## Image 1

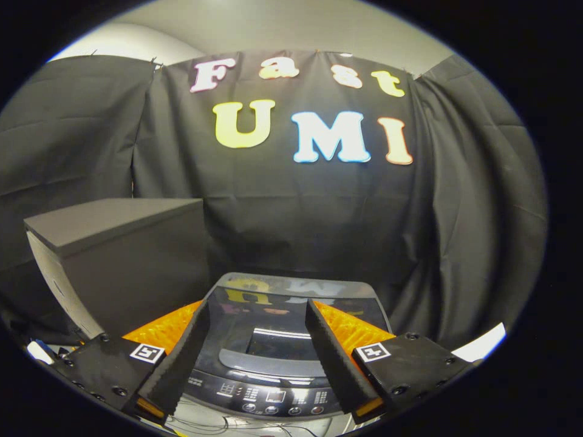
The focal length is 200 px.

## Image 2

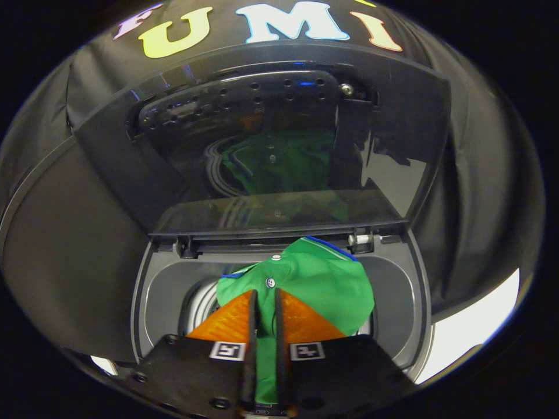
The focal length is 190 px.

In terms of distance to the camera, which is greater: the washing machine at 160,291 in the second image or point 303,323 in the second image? washing machine at 160,291 in the second image
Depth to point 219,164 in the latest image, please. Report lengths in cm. 17.0
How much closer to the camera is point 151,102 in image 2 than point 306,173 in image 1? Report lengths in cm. 80.4
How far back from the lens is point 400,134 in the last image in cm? 14.3
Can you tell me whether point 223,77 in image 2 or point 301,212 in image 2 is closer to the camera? point 223,77 in image 2
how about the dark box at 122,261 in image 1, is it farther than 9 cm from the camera Yep
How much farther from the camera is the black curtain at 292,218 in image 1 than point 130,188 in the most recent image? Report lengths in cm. 75.4
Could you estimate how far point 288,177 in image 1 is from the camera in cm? 91.7
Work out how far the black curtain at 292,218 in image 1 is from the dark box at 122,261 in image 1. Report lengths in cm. 77.6
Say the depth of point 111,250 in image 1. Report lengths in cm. 17.7
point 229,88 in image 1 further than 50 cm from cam Yep
